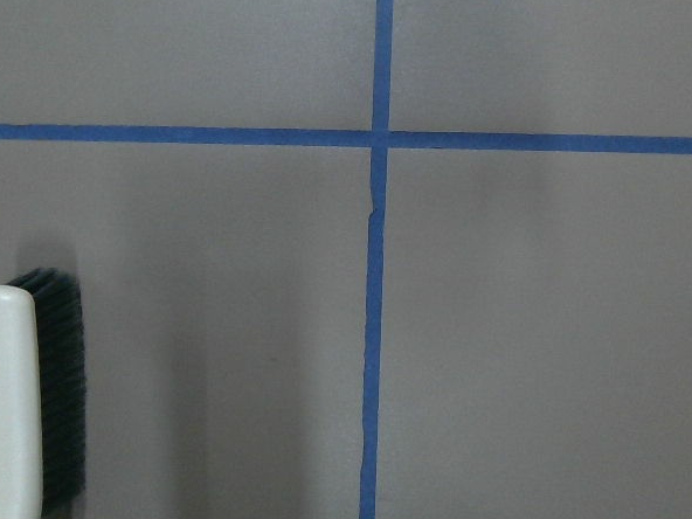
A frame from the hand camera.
how far the spot at pixel <561, 251> from the spot at pixel <276, 119>
A) 9.3cm B) 19.1cm C) 4.6cm
Answer: B)
Depth to the spot at pixel <604, 497>, please.
A) 33.1cm B) 9.4cm C) 62.1cm D) 17.6cm
Answer: A)
What depth does the camera see the spot at pixel <561, 251> at?
A) 15.5cm B) 32.5cm C) 68.1cm
Answer: B)
Where along the depth axis is the spot at pixel <317, 173>, counting from the camera?
A) 14.2cm B) 21.7cm C) 33.2cm
Answer: C)
